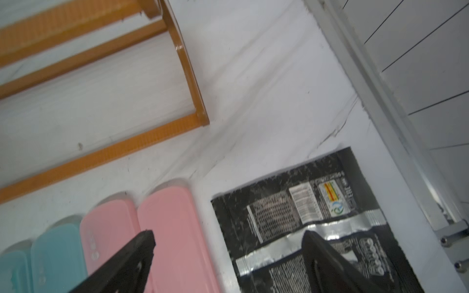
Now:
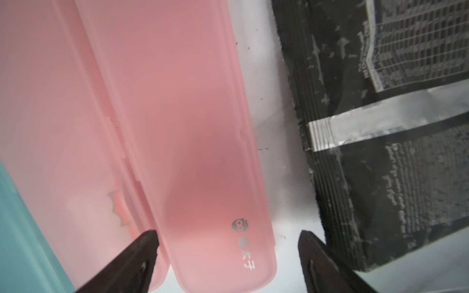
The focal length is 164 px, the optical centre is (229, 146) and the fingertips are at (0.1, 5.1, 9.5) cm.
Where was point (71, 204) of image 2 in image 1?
out of view
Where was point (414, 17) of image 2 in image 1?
[269, 207]
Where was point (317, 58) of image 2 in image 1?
[234, 229]
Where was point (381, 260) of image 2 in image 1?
out of view
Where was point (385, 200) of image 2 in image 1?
out of view
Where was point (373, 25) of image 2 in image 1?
[252, 214]
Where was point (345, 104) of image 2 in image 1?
[249, 249]
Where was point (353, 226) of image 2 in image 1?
out of view
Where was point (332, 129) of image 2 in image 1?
[246, 263]
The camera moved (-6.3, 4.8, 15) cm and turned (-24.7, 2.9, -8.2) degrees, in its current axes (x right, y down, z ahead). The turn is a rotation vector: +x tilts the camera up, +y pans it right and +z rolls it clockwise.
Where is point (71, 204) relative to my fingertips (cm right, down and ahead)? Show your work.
In image 1: out of view, so can't triangulate
Depth ≈ 12.5 cm
Right of the camera ≈ -12.1 cm
Down from the camera ≈ 4.2 cm
Offset = (right, down, depth) − fingertips = (-12.1, 4.2, 12.5) − (0.1, 5.1, 9.5) = (-12.2, -0.9, 3.0) cm
Between the fingers? no
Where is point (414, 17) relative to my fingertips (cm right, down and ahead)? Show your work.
In image 1: (269, 207)
Lens distortion: small
With the camera's turn undone = (269, 207) rotated by (24.7, -2.9, 8.2) degrees = (254, 138)
Disparity in x = 254 − 414 = -160 px
Pixels from centre = 254 − 229 = 25 px
Depth = (focal length × move right − pixels from centre × move ahead) / disparity = (164 × (-6.3) − 25 × 15) / (-160) = (-1033.2 − 375) / (-160) = -1408.2 / (-160) = 8.8 cm
Right of the camera ≈ 10.0 cm
Down from the camera ≈ -6.4 cm
Offset = (right, down, depth) − fingertips = (10.0, -6.4, 8.8) − (0.1, 5.1, 9.5) = (9.9, -11.5, -0.7) cm
Between the fingers? no
